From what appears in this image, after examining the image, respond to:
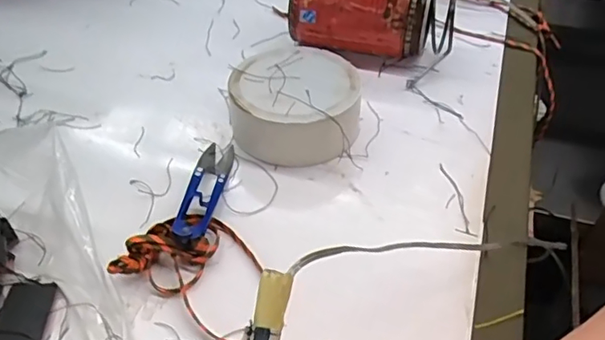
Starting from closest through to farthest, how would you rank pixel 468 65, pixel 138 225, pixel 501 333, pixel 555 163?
pixel 501 333 → pixel 138 225 → pixel 468 65 → pixel 555 163

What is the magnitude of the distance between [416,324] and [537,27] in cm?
35.0

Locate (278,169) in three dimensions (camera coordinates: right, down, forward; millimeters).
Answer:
(-17, 0, 367)

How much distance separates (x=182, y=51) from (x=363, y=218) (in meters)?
0.247

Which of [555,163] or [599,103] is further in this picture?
[599,103]

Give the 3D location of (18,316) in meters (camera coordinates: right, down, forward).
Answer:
(-0.146, 0.075, 0.280)

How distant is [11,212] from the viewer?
33.2 centimetres

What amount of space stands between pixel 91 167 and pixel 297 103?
0.469ft

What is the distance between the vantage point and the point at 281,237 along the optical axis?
0.319 meters

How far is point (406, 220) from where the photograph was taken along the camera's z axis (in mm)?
330

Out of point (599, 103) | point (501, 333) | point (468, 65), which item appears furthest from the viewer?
point (599, 103)

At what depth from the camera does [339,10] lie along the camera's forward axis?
0.440 meters

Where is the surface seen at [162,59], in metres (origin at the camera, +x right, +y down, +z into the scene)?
(-0.121, -0.095, 0.470)

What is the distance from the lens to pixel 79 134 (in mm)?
392

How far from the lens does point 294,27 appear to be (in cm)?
46.0

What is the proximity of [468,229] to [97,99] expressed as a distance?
29.2 centimetres

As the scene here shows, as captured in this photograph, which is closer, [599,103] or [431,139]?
[431,139]

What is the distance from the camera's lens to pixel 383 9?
17.08 inches

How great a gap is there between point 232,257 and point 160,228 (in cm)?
4.4

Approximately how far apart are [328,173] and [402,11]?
5.90 inches

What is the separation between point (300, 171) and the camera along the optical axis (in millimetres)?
365

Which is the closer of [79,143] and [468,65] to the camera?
[79,143]

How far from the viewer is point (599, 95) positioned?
4.031ft
